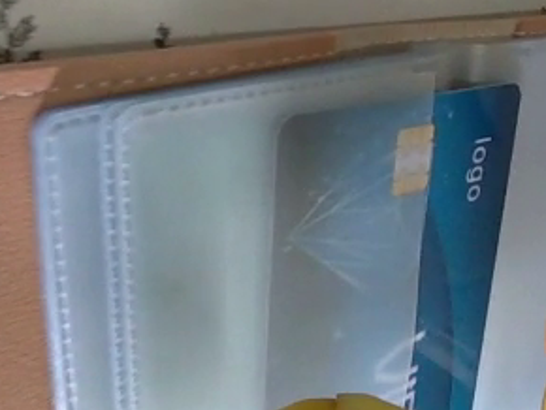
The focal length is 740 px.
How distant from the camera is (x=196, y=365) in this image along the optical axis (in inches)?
4.06

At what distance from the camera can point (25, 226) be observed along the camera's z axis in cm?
8.5

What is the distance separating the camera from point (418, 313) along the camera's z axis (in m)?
0.129

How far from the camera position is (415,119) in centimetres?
11.4

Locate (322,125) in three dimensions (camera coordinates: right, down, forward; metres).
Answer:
(0.007, -0.011, 0.104)

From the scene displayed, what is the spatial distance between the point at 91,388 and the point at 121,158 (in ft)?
0.099

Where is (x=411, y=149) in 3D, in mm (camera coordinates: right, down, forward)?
(22, -9, 115)

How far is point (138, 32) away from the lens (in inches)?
3.63

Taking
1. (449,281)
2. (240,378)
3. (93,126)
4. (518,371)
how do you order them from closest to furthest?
(93,126), (240,378), (449,281), (518,371)

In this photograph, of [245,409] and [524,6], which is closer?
[245,409]

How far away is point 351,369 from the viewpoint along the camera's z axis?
0.122 meters

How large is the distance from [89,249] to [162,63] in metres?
0.024

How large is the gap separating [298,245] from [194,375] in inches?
0.91

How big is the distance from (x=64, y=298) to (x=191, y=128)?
0.082 feet

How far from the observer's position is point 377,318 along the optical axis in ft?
0.402

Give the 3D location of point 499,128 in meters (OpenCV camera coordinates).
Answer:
(0.041, -0.014, 0.129)

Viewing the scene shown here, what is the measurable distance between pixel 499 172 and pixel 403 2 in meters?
0.037

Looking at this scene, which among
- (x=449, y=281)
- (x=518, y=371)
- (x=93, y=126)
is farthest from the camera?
(x=518, y=371)

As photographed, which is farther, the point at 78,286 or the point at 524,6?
the point at 524,6

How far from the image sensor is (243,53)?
0.320ft

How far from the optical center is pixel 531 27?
0.441 ft

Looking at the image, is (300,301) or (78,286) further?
(300,301)
